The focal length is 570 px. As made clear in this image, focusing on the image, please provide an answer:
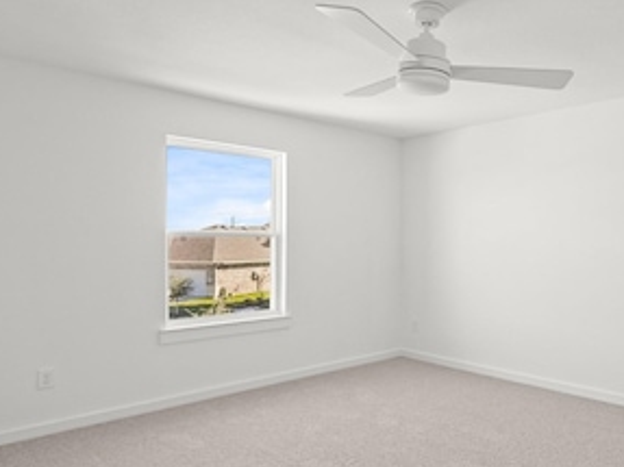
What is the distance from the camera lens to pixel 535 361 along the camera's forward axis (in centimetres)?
453

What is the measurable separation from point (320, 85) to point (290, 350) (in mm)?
2339

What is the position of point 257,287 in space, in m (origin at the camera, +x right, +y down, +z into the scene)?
(-0.41, 0.47, 5.22)

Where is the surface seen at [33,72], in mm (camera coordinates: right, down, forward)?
(-1629, -994, 4064)

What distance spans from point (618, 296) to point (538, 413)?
42.4 inches

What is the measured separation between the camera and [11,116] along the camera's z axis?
4001mm

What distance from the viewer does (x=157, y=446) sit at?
3.71 meters

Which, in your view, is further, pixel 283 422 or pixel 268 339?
pixel 268 339

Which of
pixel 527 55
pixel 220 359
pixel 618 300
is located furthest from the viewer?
pixel 220 359

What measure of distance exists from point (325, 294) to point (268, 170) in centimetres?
123

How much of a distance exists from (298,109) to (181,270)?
1.59 m

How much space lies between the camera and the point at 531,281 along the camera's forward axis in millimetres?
4574

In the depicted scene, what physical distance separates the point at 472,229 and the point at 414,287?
0.98 meters

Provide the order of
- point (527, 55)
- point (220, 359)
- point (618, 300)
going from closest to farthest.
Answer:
point (527, 55) → point (618, 300) → point (220, 359)

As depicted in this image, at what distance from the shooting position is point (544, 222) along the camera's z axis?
14.6 feet

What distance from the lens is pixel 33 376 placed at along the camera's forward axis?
4.07 m

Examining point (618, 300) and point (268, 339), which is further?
point (268, 339)

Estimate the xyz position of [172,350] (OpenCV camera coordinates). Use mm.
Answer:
(-952, 870, 4591)

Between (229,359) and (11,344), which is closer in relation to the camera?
(11,344)

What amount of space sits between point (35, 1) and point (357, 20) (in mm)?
1646

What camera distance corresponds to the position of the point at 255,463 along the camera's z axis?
3303 millimetres

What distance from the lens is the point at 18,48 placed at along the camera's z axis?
379cm

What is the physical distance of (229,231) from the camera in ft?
16.5
